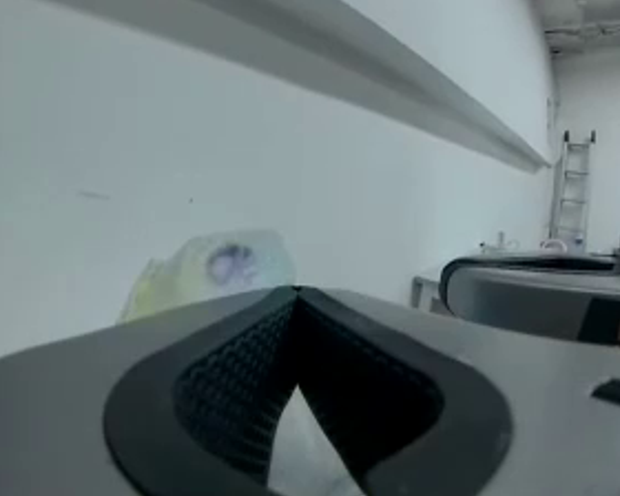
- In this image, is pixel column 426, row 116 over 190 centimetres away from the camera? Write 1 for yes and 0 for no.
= 0
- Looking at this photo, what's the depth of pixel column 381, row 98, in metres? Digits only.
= 0.937
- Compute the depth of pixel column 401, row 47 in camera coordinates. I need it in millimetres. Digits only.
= 727
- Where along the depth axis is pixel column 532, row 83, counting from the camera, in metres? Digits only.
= 2.206
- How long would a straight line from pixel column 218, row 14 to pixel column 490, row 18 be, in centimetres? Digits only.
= 144.7
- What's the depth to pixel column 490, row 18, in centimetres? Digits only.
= 124.2
